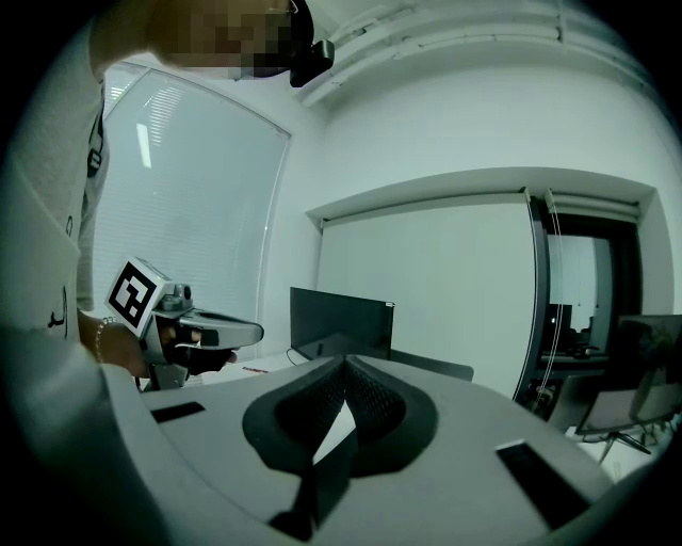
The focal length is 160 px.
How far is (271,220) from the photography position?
1029 mm

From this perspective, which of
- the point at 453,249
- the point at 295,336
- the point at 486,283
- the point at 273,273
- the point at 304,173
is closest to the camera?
the point at 486,283

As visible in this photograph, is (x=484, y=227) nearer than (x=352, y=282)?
Yes

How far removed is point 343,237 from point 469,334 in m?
0.962

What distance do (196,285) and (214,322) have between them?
32.90 inches

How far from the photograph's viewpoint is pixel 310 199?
1226 millimetres

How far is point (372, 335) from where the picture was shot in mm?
516

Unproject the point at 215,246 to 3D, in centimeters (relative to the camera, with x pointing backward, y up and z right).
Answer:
(-78.6, 16.3, -72.4)

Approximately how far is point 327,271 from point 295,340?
21.52 inches

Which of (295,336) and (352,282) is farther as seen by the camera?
(352,282)

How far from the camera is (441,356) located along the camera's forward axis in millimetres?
656

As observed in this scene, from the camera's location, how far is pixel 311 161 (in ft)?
4.094

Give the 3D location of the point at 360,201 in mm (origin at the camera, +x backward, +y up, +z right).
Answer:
(-956, 468, 126)

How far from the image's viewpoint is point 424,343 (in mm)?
719

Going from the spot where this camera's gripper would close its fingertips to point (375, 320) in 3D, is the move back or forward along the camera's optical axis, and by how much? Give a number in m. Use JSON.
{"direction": "forward", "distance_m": 0.405}

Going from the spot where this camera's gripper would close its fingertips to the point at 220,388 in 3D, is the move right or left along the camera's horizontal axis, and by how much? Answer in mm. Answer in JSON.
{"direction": "left", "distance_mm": 50}

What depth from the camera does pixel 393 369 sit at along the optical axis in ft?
0.274

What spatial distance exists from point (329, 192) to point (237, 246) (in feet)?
2.392

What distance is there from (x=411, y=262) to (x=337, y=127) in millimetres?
1469

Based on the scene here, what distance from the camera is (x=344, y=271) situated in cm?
110.4

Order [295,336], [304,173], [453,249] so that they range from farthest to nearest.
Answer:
[304,173] > [295,336] > [453,249]

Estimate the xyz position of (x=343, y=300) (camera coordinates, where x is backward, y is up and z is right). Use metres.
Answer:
(-0.617, -0.098, 0.011)

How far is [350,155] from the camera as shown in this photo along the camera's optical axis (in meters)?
1.028

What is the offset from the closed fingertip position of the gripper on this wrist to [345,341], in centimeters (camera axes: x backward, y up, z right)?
(-49.5, -20.9, 2.7)

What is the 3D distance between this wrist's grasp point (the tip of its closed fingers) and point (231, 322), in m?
0.162

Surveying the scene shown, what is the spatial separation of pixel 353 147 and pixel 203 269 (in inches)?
51.17

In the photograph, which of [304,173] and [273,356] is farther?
[304,173]
